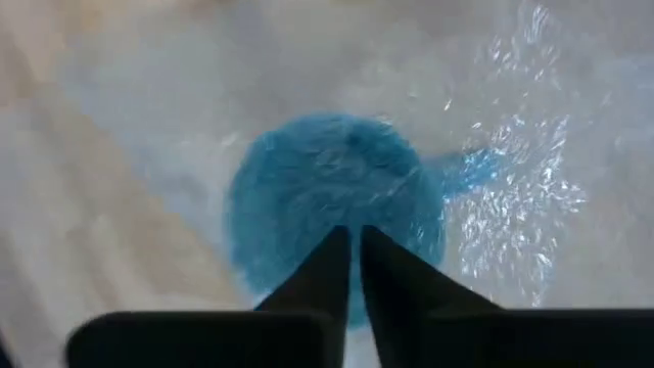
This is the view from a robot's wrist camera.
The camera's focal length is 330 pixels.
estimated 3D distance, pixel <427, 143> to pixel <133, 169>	20cm
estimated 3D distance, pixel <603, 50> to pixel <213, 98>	24cm
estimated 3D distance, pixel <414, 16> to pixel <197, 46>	14cm
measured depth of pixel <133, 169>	23cm
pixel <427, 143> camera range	21cm
